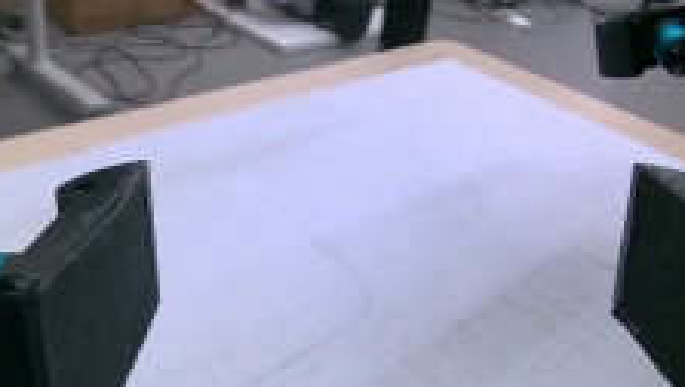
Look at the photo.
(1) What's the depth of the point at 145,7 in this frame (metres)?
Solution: 2.44 meters
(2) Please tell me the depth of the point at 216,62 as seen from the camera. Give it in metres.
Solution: 2.23 meters
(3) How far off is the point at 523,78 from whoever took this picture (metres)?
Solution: 0.69 meters
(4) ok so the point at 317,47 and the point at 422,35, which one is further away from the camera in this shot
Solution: the point at 317,47
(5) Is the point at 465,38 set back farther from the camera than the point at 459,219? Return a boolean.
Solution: true
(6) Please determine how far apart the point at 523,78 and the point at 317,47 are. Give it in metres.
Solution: 1.80 meters
